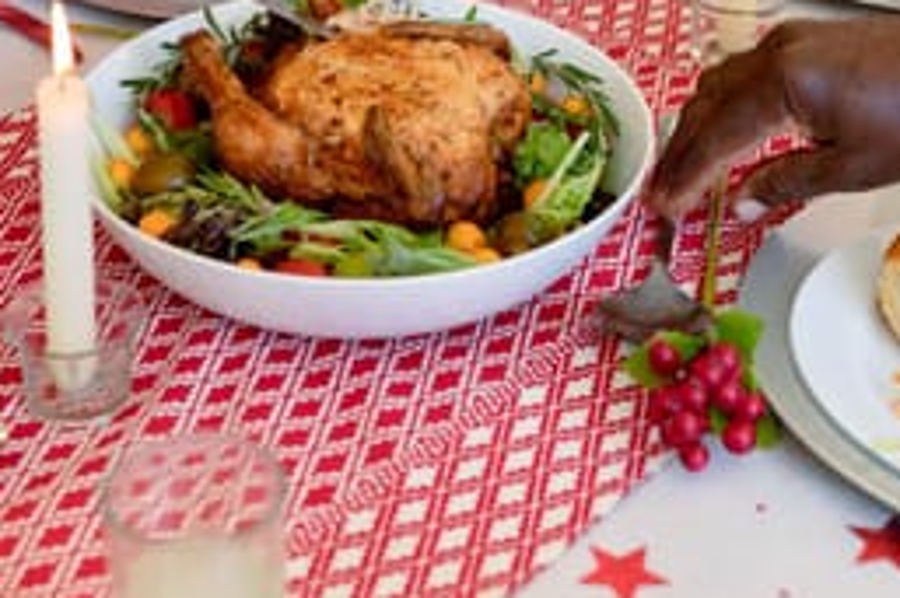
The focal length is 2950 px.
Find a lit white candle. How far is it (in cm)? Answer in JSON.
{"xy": [64, 197], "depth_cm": 133.1}
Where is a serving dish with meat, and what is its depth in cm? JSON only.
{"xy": [362, 162], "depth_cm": 147.5}
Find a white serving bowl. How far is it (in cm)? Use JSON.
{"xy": [376, 295], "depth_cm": 139.2}
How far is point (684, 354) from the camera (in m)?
1.395
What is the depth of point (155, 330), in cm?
146.8
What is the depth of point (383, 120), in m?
1.460
